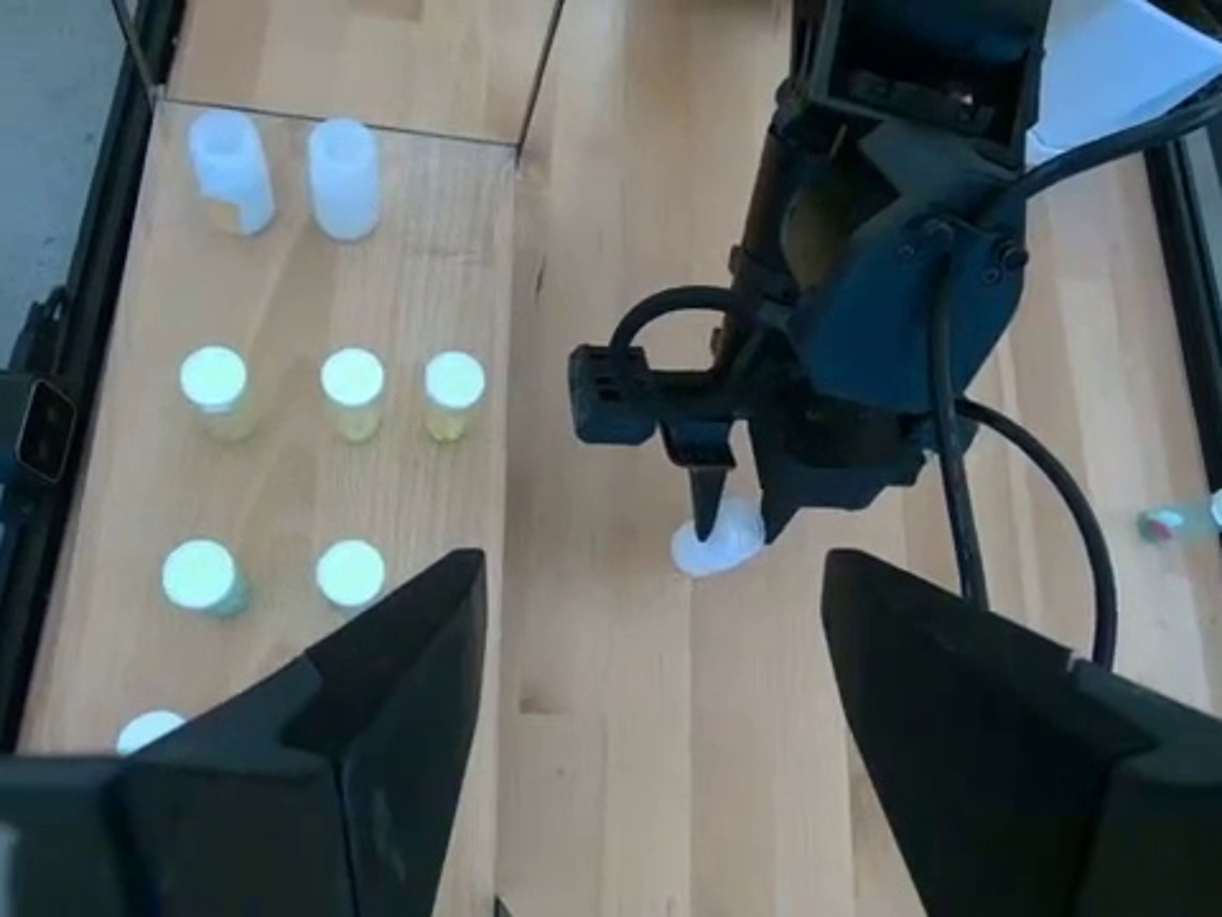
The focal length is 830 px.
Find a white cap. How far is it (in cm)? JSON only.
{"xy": [350, 574], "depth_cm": 33.2}
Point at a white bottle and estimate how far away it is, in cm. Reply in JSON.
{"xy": [344, 161], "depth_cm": 38.8}
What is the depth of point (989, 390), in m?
0.56
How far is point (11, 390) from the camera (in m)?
0.37
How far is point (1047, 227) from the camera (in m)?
0.61
